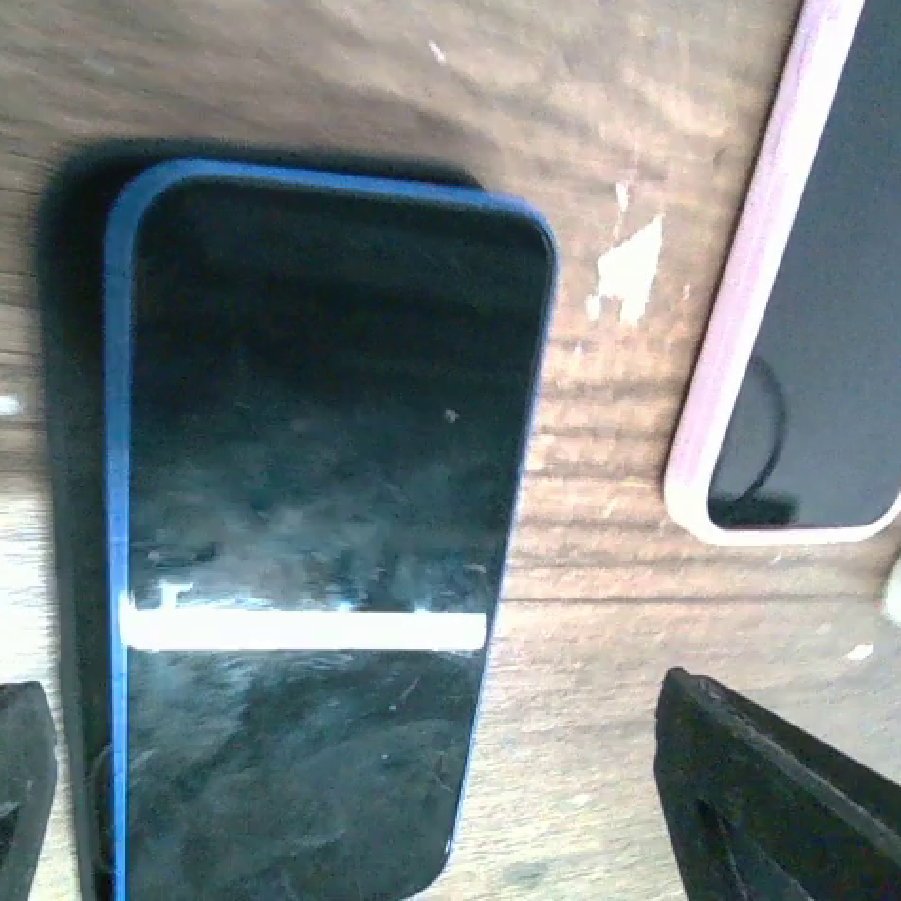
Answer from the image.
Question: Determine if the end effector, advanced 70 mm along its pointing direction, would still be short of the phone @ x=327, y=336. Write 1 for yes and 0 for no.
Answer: 0

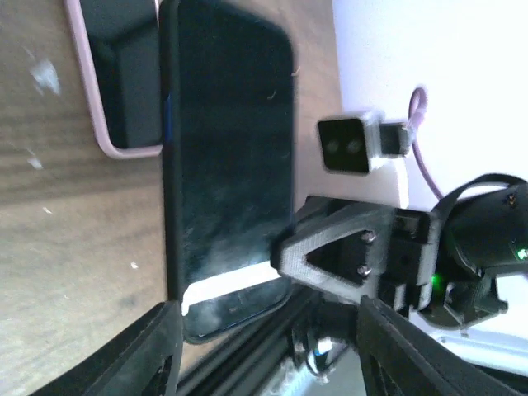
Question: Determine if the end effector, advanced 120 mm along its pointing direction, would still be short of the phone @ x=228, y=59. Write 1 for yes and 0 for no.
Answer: 0

